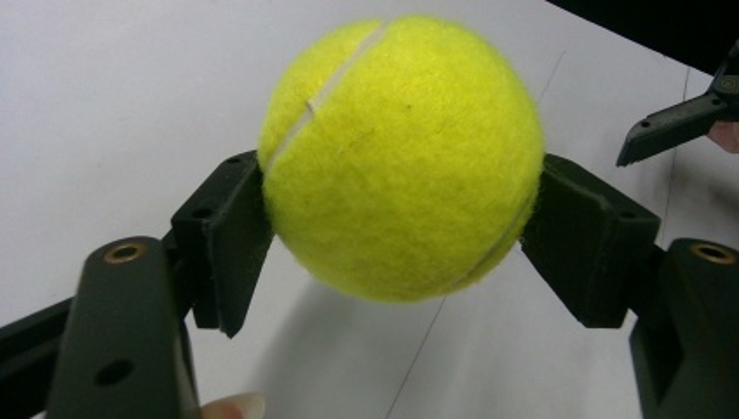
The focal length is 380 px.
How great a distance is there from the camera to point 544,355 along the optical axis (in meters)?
0.163

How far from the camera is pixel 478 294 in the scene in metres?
0.173

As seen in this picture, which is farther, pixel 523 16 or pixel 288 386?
pixel 523 16

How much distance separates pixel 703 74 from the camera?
0.310m

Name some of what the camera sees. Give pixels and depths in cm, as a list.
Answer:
- tennis ball [401,157]: 7.3 cm

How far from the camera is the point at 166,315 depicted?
5.8 centimetres

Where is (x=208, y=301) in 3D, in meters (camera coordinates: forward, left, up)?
(0.079, 0.034, -0.019)

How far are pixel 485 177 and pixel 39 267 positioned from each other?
0.167m

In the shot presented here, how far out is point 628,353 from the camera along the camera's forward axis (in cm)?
17.1

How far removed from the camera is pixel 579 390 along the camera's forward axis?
0.520 ft

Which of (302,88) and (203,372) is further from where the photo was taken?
(203,372)

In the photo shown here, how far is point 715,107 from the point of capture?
0.162 metres

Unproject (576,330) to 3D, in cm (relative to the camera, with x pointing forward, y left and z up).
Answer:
(17.2, -9.5, -5.5)

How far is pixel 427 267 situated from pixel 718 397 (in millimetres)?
48

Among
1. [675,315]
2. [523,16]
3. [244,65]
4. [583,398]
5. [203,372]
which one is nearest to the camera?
[675,315]

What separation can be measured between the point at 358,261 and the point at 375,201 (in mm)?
16

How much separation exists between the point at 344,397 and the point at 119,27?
23.5 centimetres

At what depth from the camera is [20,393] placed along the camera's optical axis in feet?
0.207
